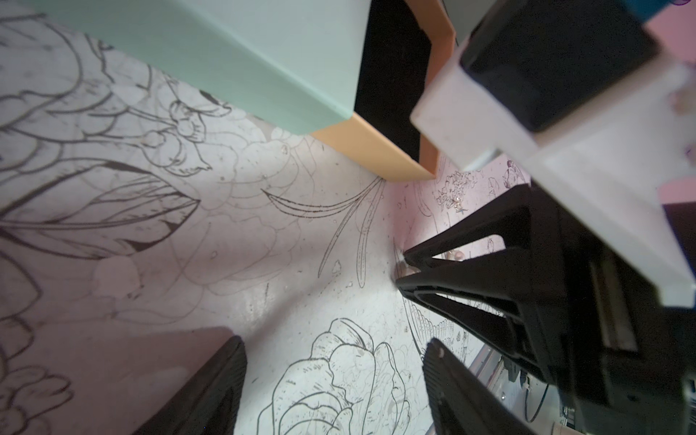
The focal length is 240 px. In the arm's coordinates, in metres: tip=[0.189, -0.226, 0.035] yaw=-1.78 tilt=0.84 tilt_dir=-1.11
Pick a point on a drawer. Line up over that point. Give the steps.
Drawer: pixel (377, 150)
Spot straight below the gripper: (296, 327)
Error right in the picture ~ 0.027 m
Error up in the picture ~ 0.078 m
Picture right, in the arm's axes = (cos(yaw), sin(yaw)) = (cos(-1.78), sin(-1.78)) = (-0.208, -0.978)
Picture up, in the arm's axes = (-sin(yaw), cos(yaw)) = (0.978, -0.208)
Move = error right * picture right + error up * picture up = 0.027 * (-0.208, -0.978) + 0.078 * (0.978, -0.208) = (0.071, -0.043) m
Target = tip + move = (0.189, -0.226) + (0.071, -0.043) = (0.260, -0.269) m
Distance to move = sqrt(0.071**2 + (-0.043)**2) = 0.083 m
Already lined up (within 0.02 m)? 0.083 >= 0.02, so no
